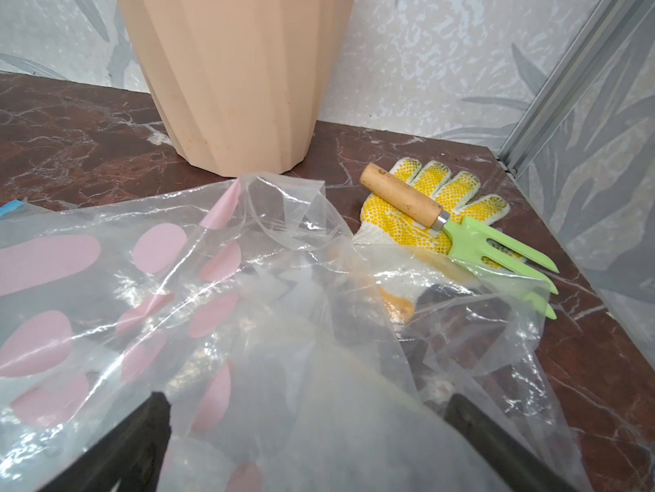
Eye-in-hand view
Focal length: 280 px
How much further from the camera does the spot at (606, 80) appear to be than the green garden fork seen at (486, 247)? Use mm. 98
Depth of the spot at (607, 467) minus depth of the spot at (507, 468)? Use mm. 103
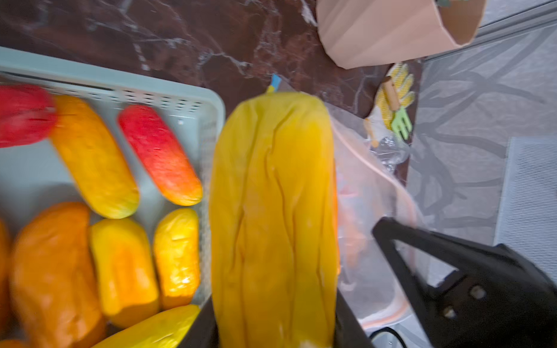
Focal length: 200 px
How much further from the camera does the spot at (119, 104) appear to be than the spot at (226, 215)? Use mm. 148
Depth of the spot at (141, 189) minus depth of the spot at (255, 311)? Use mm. 178
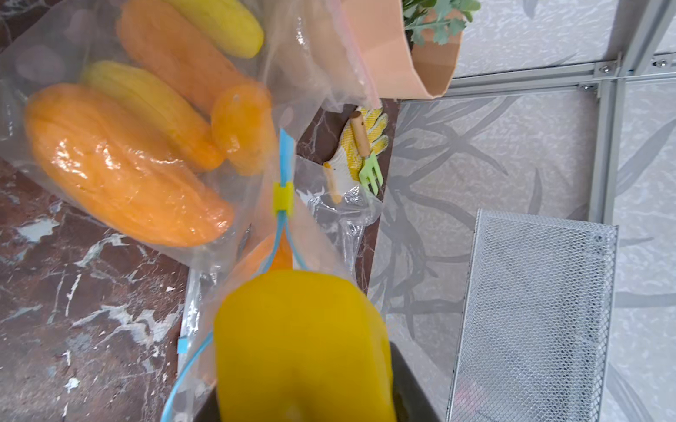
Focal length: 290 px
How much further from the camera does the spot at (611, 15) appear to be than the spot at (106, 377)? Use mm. 192
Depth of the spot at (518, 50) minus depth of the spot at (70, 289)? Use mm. 327
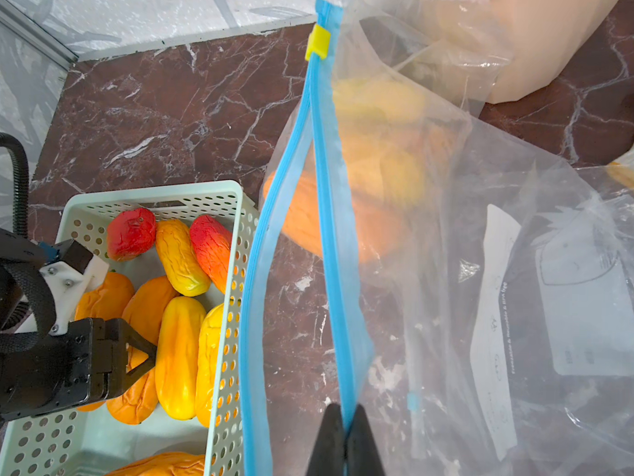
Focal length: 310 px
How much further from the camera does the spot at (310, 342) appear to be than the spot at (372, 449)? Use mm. 281
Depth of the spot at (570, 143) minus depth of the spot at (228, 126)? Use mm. -166
